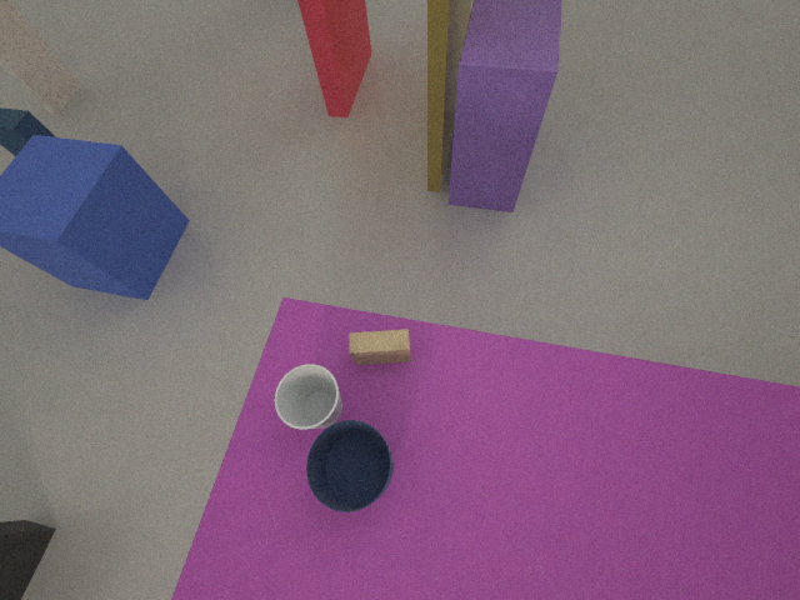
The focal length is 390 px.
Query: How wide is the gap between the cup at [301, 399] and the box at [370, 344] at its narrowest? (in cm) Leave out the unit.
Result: 4
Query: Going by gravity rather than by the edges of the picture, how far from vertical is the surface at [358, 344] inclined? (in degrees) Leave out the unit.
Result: 90
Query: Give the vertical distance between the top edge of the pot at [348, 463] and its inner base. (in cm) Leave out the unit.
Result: 9
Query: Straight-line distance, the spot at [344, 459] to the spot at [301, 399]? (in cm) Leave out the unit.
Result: 11
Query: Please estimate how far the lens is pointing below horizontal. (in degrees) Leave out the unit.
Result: 65
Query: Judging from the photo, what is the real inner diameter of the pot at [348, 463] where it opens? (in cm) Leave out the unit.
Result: 10
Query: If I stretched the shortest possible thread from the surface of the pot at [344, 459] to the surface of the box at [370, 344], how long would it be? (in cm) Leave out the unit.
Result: 10
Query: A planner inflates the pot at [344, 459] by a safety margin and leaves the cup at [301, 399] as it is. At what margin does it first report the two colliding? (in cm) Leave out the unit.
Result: 1
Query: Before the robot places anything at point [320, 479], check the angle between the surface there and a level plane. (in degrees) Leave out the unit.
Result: 87
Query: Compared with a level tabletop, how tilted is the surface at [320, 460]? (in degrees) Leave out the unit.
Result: 87
